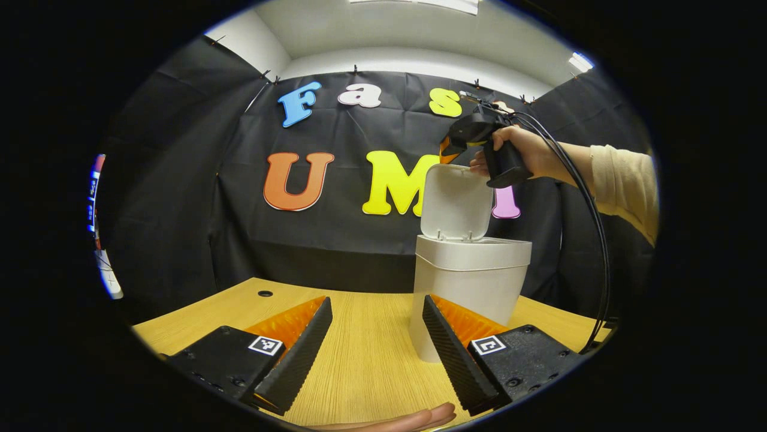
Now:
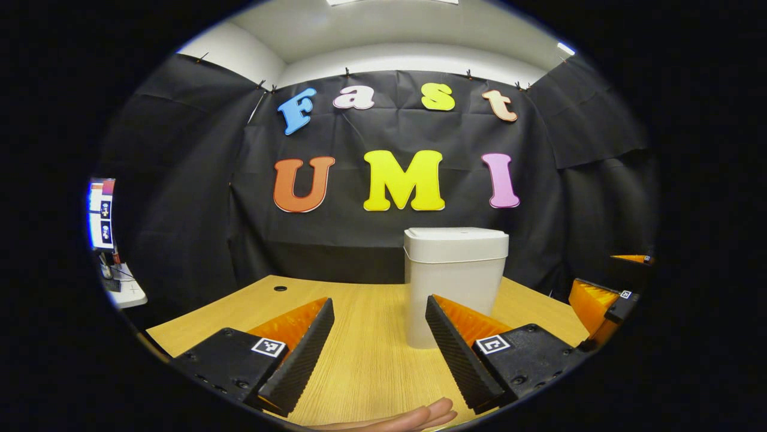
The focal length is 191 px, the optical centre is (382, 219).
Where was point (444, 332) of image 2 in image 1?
on the gripper
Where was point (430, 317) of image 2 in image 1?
on the gripper
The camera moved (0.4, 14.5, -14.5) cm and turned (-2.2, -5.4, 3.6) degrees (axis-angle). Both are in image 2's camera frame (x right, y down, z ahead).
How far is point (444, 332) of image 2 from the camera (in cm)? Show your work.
In image 1: it moves with the camera, so can't triangulate
Depth by eye ≈ 9.1 cm
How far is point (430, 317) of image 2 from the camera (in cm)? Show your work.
In image 1: it moves with the camera, so can't triangulate
Depth by eye ≈ 12.2 cm
